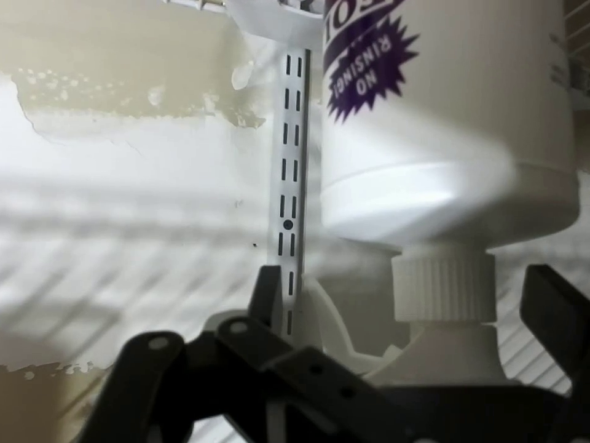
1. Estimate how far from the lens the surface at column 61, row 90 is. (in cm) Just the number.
35.5
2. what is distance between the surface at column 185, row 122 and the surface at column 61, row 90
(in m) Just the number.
0.093
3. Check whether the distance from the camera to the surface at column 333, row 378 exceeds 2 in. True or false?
True.
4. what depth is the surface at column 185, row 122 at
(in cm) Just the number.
37.7
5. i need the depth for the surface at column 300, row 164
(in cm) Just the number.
39.7
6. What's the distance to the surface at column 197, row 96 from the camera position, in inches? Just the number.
15.1
